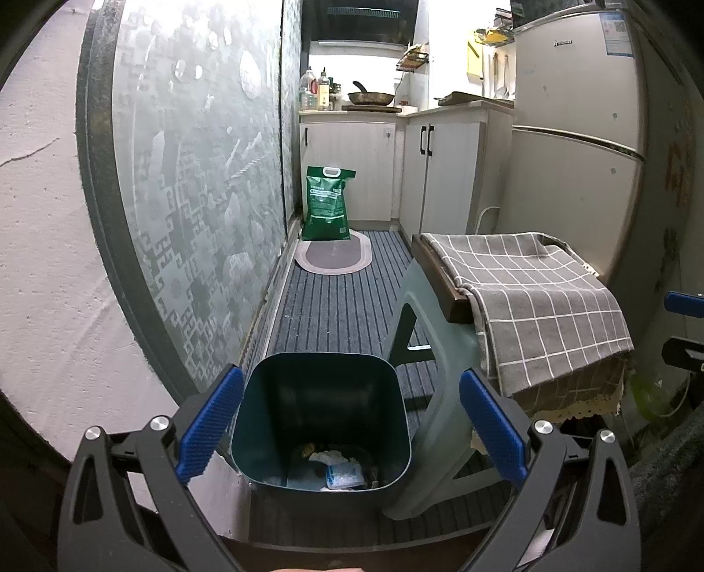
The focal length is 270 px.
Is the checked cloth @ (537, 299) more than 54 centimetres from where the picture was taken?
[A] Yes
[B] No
B
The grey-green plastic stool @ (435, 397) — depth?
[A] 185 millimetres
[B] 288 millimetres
B
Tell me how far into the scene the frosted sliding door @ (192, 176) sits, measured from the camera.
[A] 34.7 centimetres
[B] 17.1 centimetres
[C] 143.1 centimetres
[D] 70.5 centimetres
A
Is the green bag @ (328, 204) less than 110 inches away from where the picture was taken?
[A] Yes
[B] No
A
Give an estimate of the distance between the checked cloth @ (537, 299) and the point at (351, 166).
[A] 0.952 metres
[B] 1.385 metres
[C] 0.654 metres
B
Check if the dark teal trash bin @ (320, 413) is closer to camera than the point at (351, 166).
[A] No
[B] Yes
B
